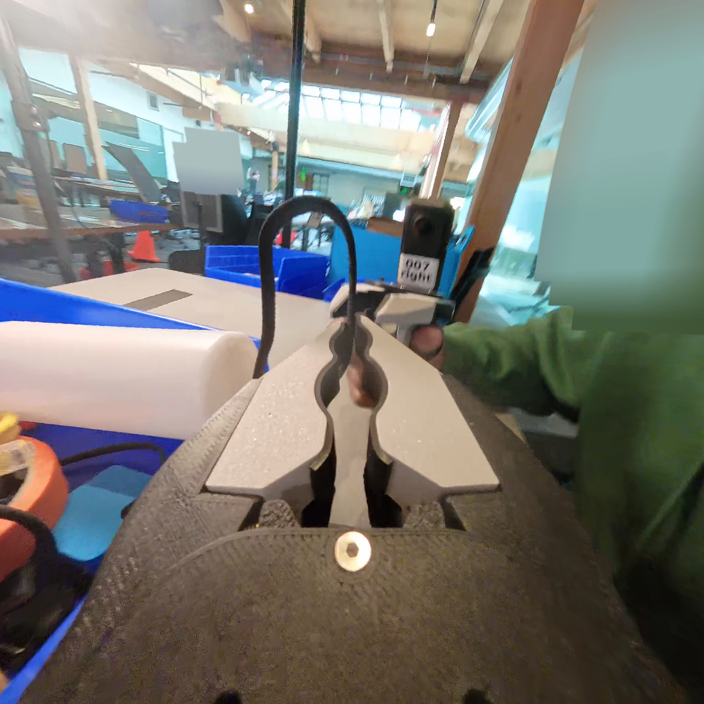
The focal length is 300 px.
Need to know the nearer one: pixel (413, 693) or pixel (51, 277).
pixel (413, 693)

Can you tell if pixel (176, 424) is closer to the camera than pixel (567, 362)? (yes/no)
yes

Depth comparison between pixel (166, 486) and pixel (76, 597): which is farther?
pixel (76, 597)

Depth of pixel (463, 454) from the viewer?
7.1cm

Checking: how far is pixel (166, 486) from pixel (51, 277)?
348.5cm

